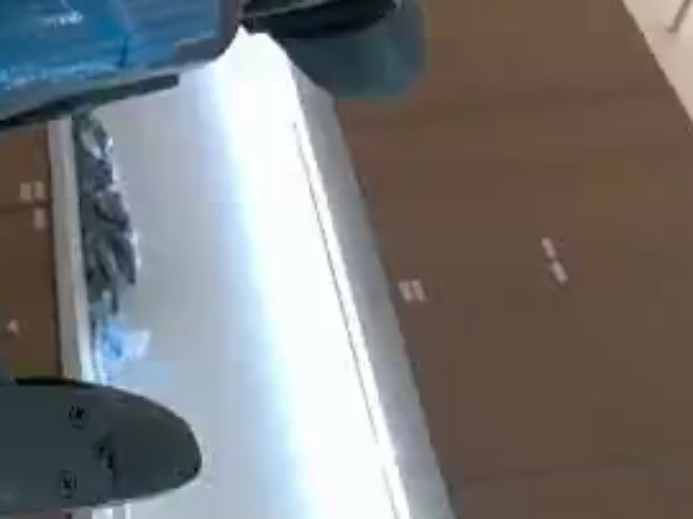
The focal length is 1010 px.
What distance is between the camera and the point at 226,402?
2.257 m

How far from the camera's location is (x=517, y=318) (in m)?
2.033

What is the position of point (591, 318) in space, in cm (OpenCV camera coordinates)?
(48.2, 11.8, 203.8)

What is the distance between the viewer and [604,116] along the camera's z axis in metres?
2.369

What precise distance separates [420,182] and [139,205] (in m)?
0.796

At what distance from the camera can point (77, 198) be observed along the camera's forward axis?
97.40 inches

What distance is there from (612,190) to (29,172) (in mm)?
1321

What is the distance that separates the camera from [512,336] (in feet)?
6.589

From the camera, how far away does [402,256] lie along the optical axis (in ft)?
6.960

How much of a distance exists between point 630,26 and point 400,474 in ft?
4.324

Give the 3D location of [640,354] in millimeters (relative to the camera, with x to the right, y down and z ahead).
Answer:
(564, 184, 1992)

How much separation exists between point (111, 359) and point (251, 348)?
330 millimetres

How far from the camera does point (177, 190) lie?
8.701ft

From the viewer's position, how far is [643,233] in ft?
7.125

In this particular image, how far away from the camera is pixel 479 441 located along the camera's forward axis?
187.1 cm

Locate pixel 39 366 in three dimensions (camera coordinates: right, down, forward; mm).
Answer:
(-626, 219, 1994)

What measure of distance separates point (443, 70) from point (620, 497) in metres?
1.112

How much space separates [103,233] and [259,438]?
2.287 ft
